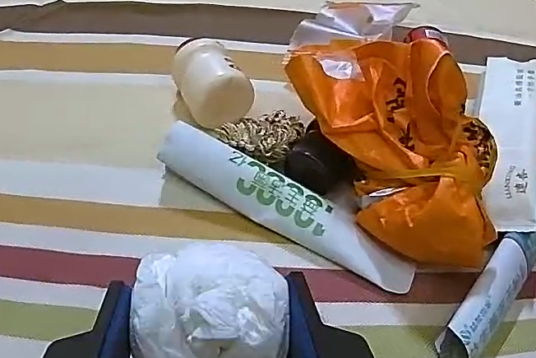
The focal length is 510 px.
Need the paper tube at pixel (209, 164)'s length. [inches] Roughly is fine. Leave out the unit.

4

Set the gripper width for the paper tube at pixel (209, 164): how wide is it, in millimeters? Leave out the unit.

17

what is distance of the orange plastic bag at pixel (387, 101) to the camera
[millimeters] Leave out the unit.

153

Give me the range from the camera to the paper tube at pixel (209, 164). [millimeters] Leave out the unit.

167

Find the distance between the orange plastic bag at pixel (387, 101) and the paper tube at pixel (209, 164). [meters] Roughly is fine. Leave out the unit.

0.06

